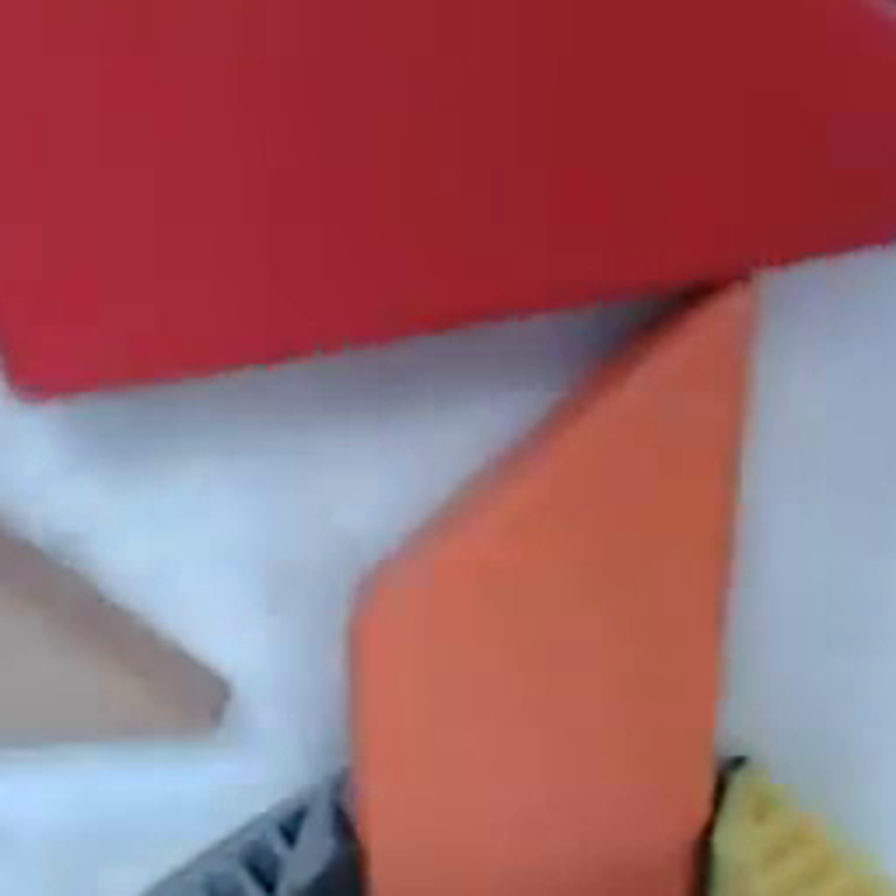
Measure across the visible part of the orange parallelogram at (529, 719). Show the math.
Actual span ≈ 2.6 cm
Edge pixels: (348, 702), (714, 737)
Apparent span = sqrt((714 - 348)^2 + (737 - 702)^2) = 368 px
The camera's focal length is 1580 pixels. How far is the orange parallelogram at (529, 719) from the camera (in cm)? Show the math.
Distance = focal length * actual span / apparent span = 1580 * 2.6 / 368 = 11.2 cm
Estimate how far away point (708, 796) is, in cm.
11.3
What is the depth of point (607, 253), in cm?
9.7
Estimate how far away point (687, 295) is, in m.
0.103
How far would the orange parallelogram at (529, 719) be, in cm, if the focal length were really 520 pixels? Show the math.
Distance = focal length * actual span / apparent span = 520 * 2.6 / 368 = 3.7 cm
